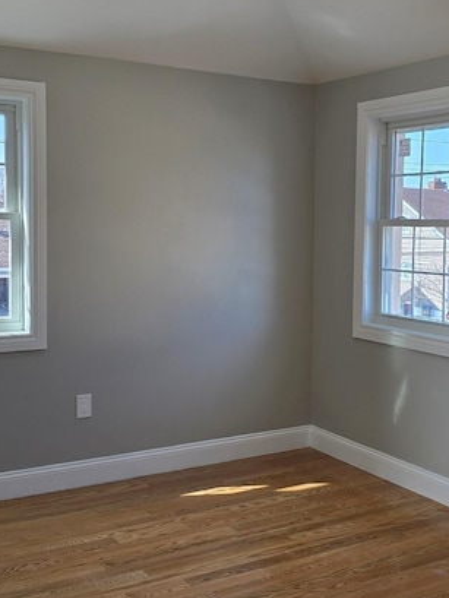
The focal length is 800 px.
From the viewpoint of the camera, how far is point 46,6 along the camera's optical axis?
12.6 feet

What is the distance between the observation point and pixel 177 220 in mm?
4605

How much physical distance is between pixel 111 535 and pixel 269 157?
2.36 m

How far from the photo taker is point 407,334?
4274mm

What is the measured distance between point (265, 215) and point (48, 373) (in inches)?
61.6

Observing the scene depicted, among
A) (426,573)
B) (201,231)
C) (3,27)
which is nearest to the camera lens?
(426,573)

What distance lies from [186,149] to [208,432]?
65.4 inches

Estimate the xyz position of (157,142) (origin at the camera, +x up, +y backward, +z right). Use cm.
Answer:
(87, -449, -37)

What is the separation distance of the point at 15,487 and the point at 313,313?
201cm

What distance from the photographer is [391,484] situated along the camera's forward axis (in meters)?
4.39

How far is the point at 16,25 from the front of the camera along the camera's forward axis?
3.95 metres

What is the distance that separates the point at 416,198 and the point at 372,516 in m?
1.72

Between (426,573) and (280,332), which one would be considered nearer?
(426,573)

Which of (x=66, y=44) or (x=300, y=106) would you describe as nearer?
(x=66, y=44)

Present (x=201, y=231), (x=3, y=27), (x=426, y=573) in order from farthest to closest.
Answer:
(x=201, y=231), (x=3, y=27), (x=426, y=573)

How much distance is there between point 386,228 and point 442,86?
924 millimetres

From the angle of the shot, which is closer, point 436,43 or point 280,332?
point 436,43

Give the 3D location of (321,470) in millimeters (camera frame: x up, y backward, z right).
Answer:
(-1000, -4689, 570)

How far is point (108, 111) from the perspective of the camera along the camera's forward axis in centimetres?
436

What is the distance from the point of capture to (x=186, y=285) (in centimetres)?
467

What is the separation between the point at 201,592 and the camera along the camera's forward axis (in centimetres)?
320

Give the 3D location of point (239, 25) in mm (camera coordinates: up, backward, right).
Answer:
(1467, -4251, 81)

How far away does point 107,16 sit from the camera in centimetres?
398
